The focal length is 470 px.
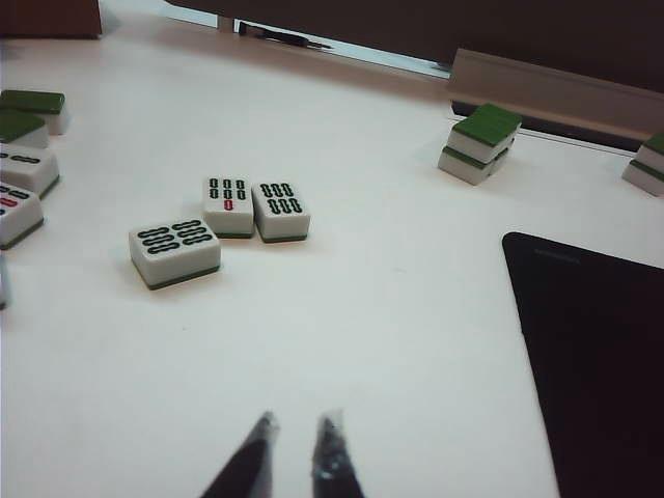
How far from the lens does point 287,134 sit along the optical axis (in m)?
0.47

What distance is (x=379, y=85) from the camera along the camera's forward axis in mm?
639

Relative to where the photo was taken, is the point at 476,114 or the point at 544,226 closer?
the point at 544,226

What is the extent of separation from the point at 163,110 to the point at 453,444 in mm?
398

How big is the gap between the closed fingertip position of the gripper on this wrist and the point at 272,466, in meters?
0.13

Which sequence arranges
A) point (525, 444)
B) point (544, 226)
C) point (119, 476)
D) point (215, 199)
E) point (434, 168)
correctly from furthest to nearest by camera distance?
point (434, 168) > point (544, 226) > point (215, 199) > point (525, 444) > point (119, 476)

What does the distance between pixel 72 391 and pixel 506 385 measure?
0.735 feet

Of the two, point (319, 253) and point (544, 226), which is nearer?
point (319, 253)

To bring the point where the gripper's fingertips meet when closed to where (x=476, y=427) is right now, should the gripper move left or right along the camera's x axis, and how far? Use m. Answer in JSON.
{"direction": "right", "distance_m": 0.079}

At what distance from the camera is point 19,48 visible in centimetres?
52.1

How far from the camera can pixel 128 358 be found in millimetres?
237

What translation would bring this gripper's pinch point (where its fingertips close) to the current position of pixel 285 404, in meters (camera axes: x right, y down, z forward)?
(-0.018, 0.038, 0.138)

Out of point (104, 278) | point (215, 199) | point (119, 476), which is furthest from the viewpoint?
point (215, 199)

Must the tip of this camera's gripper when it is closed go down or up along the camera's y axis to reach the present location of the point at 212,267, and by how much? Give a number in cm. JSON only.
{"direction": "up", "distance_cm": 2.7}

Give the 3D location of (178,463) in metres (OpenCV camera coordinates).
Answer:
(-0.069, 0.091, 0.201)

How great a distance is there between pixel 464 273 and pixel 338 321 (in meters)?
0.11

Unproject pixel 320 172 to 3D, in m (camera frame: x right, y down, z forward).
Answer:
(-0.019, -0.070, 0.423)

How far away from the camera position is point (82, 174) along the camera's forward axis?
13.96 inches

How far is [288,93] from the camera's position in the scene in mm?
556

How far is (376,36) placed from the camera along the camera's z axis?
65.5 cm

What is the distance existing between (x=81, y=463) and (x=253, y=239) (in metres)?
0.17

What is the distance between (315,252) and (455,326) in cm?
10.7

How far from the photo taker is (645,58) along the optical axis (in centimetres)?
64.1

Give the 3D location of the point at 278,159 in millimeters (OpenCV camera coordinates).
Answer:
(-57, -83, 429)

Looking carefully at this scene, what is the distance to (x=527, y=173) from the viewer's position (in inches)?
19.86

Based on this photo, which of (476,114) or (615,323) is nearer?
(615,323)

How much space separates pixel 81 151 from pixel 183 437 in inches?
10.62
